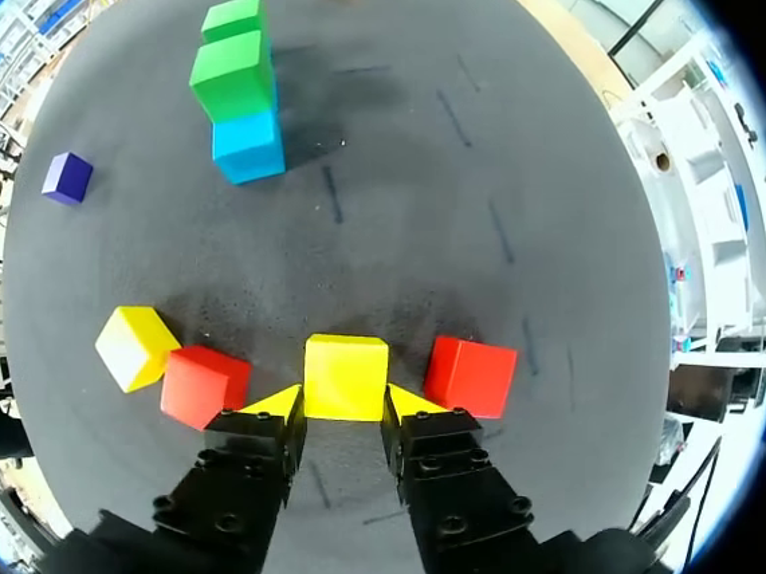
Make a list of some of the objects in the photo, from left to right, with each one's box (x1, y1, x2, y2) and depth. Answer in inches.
red cube: [161, 346, 252, 431]; 3.7 in
green cube: [189, 31, 275, 123]; 3.2 in
blue cube: [212, 110, 286, 185]; 4.2 in
red cube: [424, 337, 518, 418]; 3.9 in

